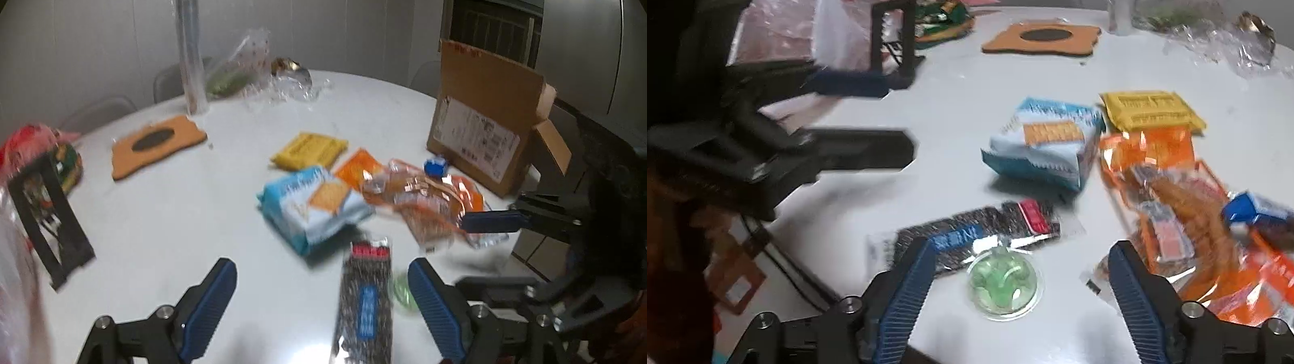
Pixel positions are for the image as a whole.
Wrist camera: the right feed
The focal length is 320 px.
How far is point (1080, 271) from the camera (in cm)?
17.9
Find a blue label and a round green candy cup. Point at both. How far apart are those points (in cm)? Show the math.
Blue label: at (972, 233), depth ≈ 19.8 cm
Round green candy cup: at (1003, 284), depth ≈ 17.0 cm
Gap in the image plane ≈ 3.1 cm
Depth gap = 19.8 − 17.0 = 2.8 cm
Distance = √(gap in the image plane² + depth gap²) = √(3.1² + 2.8²) = 4.2 cm
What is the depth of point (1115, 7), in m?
0.534
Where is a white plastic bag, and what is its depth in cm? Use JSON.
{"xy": [797, 17], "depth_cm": 35.1}
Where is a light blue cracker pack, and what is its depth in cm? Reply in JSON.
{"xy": [1044, 141], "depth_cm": 21.5}
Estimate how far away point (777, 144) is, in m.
0.095
